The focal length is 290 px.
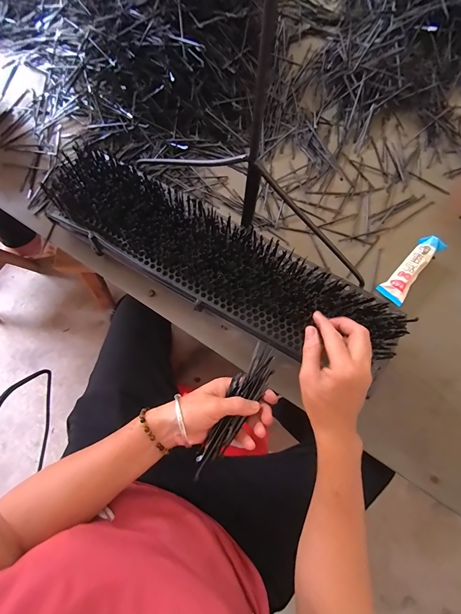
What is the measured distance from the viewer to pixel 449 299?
0.522m

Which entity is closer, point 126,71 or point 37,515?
point 37,515

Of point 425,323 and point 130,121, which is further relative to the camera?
point 130,121

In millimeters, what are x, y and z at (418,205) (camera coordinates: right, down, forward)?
(374, -201, 573)

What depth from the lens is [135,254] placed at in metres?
0.475

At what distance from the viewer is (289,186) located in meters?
0.576

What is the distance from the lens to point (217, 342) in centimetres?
52.5

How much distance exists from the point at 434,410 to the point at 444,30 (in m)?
0.790

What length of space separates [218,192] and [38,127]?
410 mm

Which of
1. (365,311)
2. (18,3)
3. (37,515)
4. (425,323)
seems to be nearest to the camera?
(37,515)

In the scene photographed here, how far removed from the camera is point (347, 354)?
30.9 cm

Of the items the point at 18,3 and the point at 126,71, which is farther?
the point at 18,3

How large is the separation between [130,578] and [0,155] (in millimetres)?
766

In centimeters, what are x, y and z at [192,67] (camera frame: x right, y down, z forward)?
(-7.2, -45.1, 54.3)

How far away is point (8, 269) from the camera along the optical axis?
43.49 inches

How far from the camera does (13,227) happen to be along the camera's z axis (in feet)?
3.297

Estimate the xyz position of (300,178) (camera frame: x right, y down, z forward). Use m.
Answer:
(0.142, -0.259, 0.581)

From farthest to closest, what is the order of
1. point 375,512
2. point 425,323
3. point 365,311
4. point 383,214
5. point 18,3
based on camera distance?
point 375,512
point 18,3
point 383,214
point 425,323
point 365,311

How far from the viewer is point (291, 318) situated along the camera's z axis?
0.440m

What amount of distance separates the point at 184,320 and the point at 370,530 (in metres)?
0.955

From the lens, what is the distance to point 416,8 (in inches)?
24.13

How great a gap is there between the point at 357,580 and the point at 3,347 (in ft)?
4.117

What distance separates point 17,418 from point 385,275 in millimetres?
1255
